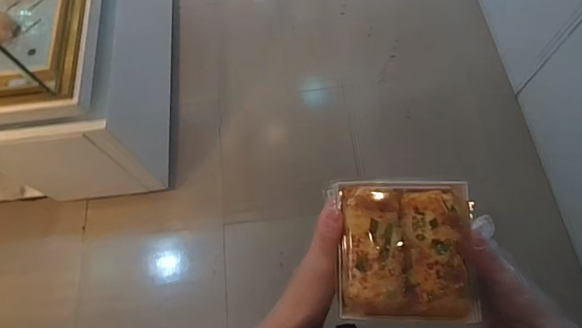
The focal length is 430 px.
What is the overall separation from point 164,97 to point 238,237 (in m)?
0.554

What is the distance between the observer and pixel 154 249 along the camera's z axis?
1506 mm

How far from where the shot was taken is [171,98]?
1.567m

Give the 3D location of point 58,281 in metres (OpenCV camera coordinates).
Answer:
(-0.775, 0.387, 1.451)

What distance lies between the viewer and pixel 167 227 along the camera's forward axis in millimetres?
1529

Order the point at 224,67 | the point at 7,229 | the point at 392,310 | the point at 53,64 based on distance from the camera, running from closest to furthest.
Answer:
the point at 392,310 → the point at 53,64 → the point at 7,229 → the point at 224,67

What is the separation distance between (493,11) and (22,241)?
1.914 meters

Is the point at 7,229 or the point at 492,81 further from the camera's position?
the point at 492,81

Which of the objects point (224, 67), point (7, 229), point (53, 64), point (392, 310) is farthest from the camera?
point (224, 67)

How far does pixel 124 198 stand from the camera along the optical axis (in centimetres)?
152.8

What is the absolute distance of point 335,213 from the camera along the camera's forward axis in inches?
15.96

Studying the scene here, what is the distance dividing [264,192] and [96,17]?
2.820ft

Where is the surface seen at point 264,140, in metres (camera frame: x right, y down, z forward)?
(-0.103, -0.092, 1.653)

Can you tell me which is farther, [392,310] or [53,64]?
[53,64]

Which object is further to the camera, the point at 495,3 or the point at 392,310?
the point at 495,3

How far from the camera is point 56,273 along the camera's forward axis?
1.454 m

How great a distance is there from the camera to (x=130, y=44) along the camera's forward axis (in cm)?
133.7

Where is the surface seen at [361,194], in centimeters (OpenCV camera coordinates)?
(6.3, 2.6, 39.4)

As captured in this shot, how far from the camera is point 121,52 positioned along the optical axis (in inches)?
50.99

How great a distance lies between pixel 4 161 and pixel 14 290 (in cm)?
42.1

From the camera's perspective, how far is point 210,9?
181.9 cm

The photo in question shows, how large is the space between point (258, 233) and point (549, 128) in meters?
1.009

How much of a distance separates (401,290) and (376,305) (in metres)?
0.024
